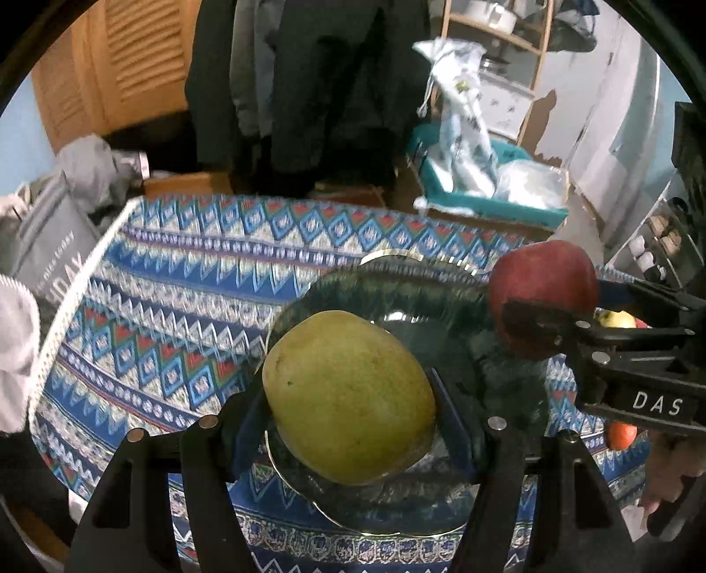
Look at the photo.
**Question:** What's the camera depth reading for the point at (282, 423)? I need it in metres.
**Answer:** 0.082

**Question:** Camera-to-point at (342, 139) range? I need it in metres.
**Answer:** 0.514

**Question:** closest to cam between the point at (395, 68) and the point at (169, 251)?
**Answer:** point at (169, 251)

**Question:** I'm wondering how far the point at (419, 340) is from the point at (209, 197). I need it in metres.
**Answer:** 0.329

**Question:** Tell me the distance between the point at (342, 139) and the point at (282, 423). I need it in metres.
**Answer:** 0.577

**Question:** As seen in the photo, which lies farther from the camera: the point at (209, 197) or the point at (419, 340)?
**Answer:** point at (209, 197)

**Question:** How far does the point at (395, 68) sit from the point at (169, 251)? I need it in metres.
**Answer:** 0.487

